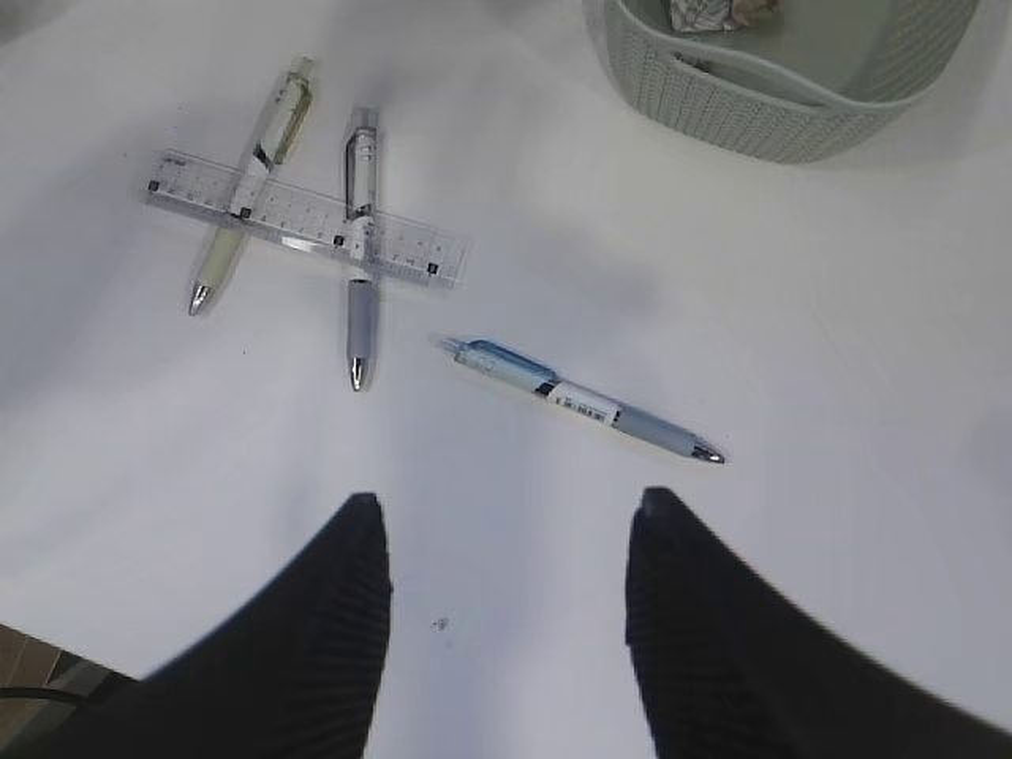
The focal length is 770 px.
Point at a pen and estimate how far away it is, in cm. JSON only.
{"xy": [486, 356], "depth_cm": 37.8}
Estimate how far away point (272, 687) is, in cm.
7.0
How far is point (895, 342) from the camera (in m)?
0.383
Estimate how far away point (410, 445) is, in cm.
38.0
